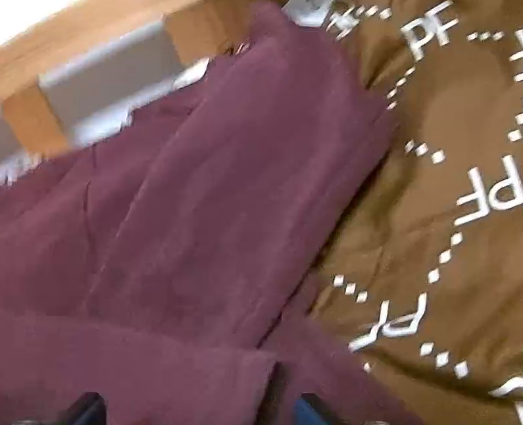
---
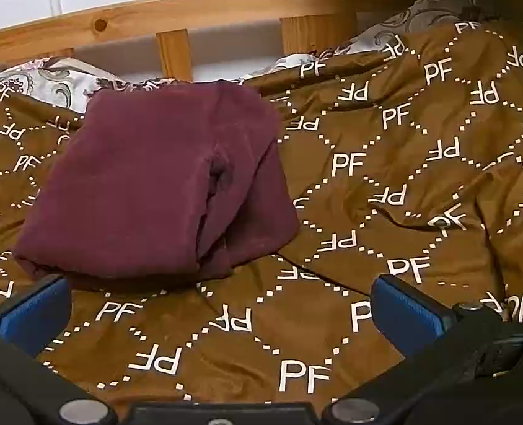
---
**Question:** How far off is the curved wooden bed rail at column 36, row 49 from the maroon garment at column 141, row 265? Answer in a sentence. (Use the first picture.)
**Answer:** A straight line from the maroon garment at column 141, row 265 to the curved wooden bed rail at column 36, row 49 would be 31.0cm long.

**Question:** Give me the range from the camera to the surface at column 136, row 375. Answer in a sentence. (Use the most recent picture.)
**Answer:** The range from the camera to the surface at column 136, row 375 is 28.8cm.

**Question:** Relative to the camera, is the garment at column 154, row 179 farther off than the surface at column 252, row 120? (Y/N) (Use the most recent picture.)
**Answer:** N

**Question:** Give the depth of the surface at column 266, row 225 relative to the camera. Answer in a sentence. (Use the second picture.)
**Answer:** Seen from the camera, the surface at column 266, row 225 lies at a depth of 39.2cm.

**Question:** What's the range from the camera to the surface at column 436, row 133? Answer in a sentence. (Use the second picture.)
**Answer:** The photo places the surface at column 436, row 133 at a depth of 42.9cm.

